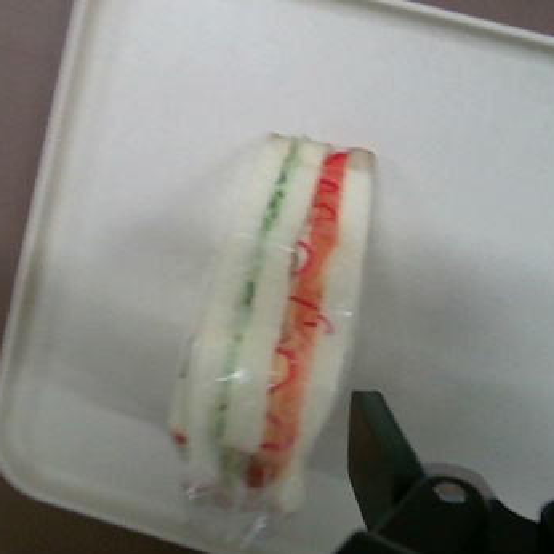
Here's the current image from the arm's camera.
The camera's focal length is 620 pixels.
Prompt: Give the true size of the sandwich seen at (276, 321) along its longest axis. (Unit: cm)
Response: 14.6

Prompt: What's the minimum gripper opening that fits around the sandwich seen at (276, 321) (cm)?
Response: 5.4

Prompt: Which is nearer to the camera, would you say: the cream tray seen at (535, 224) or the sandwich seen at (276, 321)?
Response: sandwich

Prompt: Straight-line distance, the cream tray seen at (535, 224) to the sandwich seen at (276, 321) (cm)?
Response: 13.3

